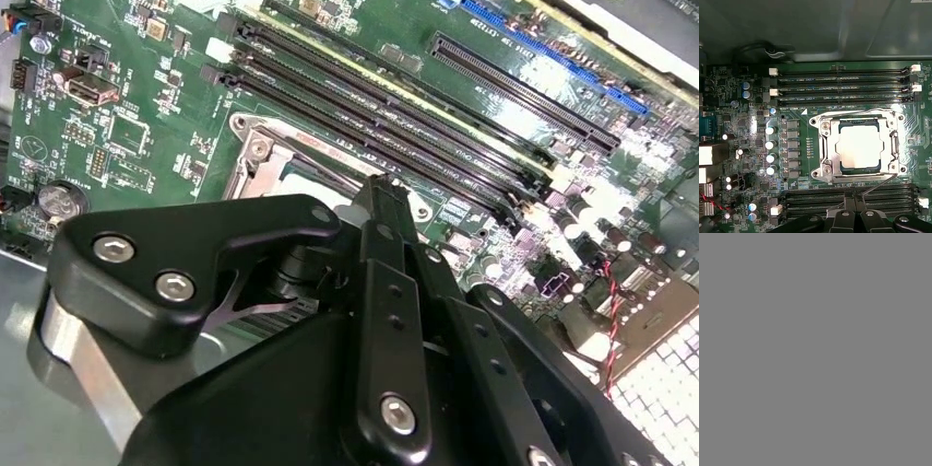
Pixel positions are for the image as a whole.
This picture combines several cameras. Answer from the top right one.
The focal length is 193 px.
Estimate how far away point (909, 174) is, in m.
0.208
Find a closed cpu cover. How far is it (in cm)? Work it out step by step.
Location: (830, 154)
Opposite edges: (819, 147), (898, 143)
Size in the image = √((898 − 819)² + (147 − 143)²) = 79 px
Physical size ≈ 8.3 cm
Depth = focal length × physical size / size in the image = 193 × 8.3 / 79 = 20.3 cm
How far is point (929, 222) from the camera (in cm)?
20.8
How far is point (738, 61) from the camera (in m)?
0.195
